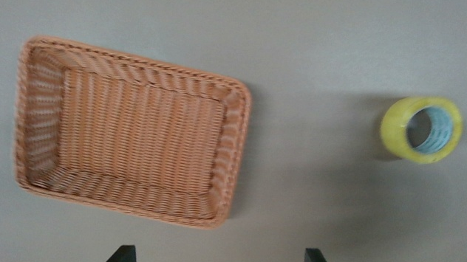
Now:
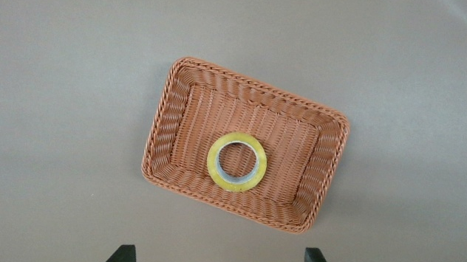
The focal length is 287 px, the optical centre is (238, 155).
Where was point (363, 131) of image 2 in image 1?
[277, 100]
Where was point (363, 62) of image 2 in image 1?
[266, 16]
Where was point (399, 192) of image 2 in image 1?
[330, 164]
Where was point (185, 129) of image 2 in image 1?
[68, 124]
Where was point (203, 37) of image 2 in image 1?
[67, 9]
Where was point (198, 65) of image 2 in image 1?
[54, 44]
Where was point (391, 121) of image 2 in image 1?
[309, 83]
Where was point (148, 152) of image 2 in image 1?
[17, 158]
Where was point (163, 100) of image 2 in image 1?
[20, 94]
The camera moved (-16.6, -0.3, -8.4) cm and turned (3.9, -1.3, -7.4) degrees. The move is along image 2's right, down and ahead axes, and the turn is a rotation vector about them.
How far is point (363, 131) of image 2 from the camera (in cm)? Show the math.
In image 1: (277, 100)
Lens distortion: small
Corrected for the turn = (277, 100) rotated by (-3.9, 1.3, 7.4) degrees = (289, 126)
Parallax in x = 289 - 363 = -74 px
Pixels from centre = 289 - 238 = 51 px
Depth = (focal length * move right - pixels from centre * move ahead) / parallax = (287 * (-16.6) - 51 * (-8.4)) / (-74) = (-4764.2 - (-428.4)) / (-74) = -4335.8 / (-74) = 58.6 cm
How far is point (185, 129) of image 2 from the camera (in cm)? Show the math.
In image 1: (68, 124)
Lens distortion: small
Corrected for the turn = (68, 124) rotated by (-3.9, 1.3, 7.4) degrees = (82, 123)
Parallax in x = 82 - 185 = -103 px
Pixels from centre = 82 - 238 = -156 px
Depth = (focal length * move right - pixels from centre * move ahead) / parallax = (287 * (-16.6) - (-156) * (-8.4)) / (-103) = (-4764.2 - 1310.4) / (-103) = -6074.6 / (-103) = 59.0 cm
